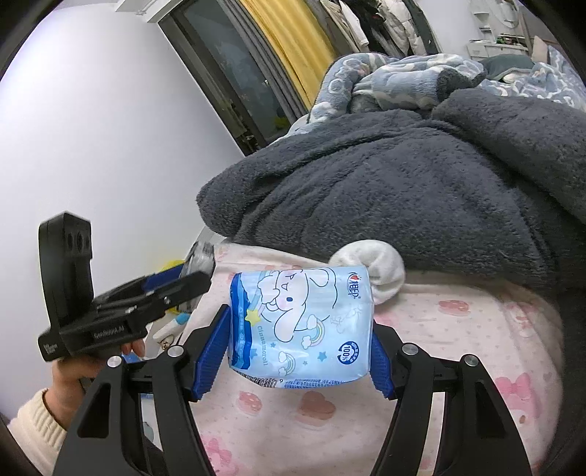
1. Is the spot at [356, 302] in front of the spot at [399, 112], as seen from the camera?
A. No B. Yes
B
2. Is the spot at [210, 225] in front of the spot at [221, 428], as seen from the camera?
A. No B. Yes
A
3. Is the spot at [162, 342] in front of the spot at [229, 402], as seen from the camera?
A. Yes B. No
B
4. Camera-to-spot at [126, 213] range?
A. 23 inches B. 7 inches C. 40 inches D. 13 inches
C
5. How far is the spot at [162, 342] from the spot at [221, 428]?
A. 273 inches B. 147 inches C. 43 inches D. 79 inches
C
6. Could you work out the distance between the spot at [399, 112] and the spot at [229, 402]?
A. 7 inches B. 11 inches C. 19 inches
C
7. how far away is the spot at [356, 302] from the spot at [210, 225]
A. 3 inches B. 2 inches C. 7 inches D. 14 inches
D
